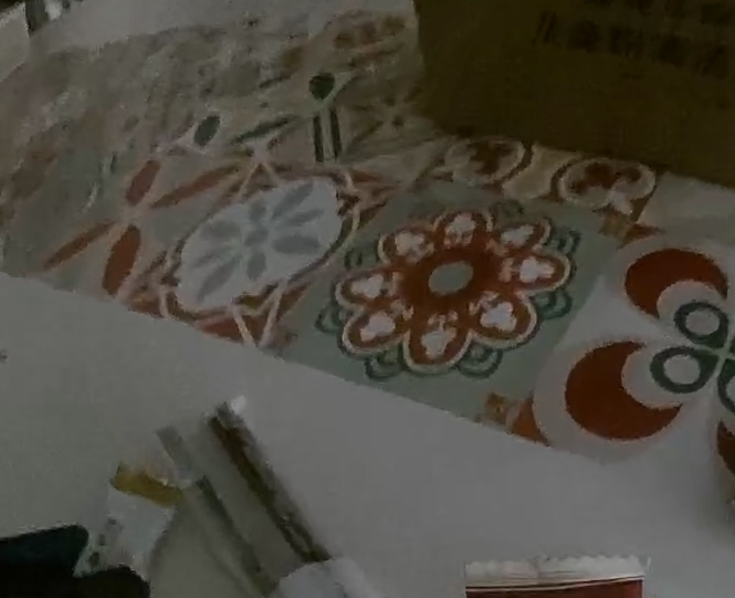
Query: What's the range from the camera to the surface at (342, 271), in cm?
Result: about 24.0 centimetres
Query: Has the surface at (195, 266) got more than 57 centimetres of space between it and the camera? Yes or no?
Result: no
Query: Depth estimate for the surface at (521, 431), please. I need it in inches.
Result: about 6.8 inches
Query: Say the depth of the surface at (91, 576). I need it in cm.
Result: about 14.6 centimetres
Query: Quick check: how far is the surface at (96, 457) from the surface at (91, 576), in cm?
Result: about 7.2 centimetres
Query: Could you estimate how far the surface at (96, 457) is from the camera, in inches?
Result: about 8.4 inches
